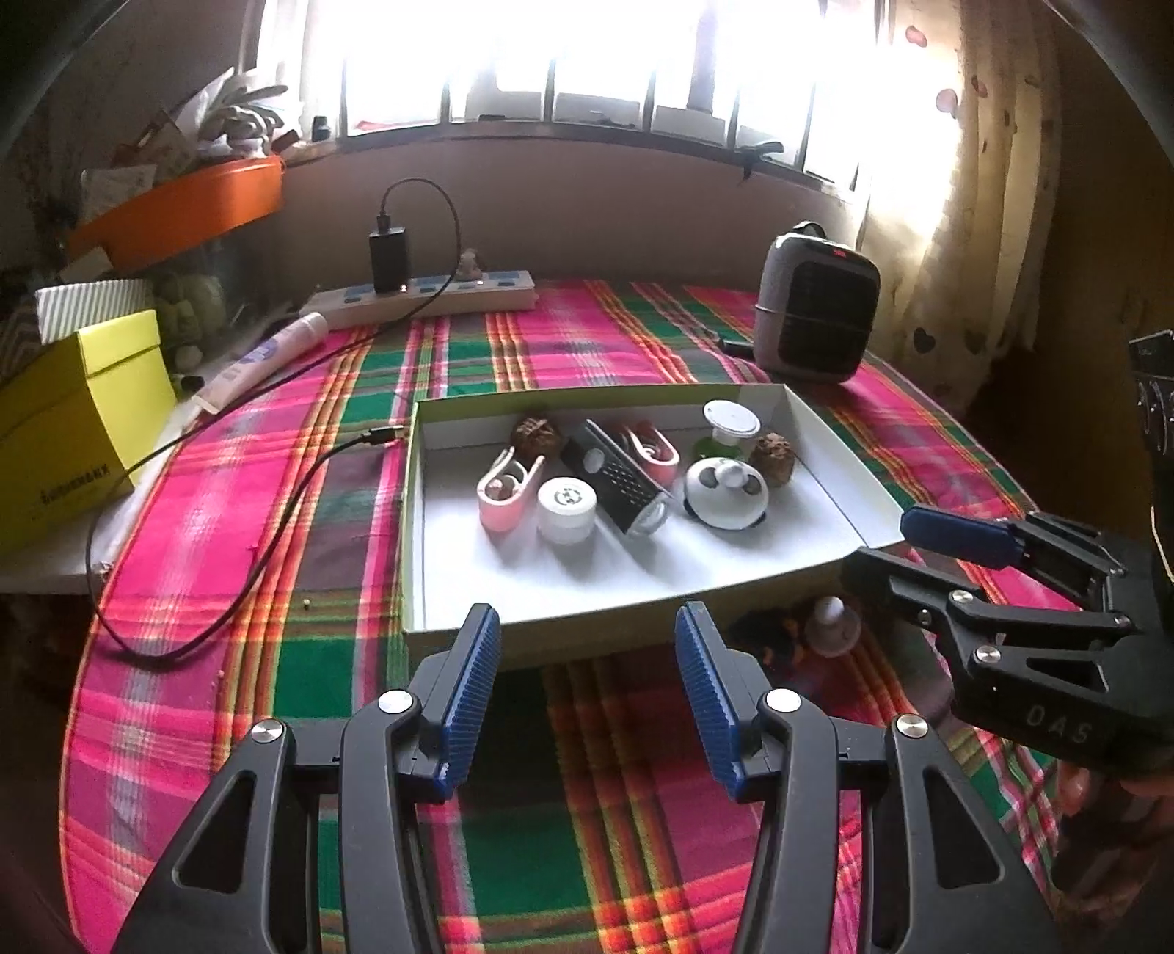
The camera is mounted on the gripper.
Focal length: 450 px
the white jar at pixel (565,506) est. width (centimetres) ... 2.7
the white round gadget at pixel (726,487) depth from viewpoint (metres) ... 0.227
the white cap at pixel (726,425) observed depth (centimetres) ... 24.4
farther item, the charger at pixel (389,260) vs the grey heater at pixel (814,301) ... charger
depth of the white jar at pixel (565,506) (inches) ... 8.1
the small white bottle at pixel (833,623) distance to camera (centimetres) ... 16.9
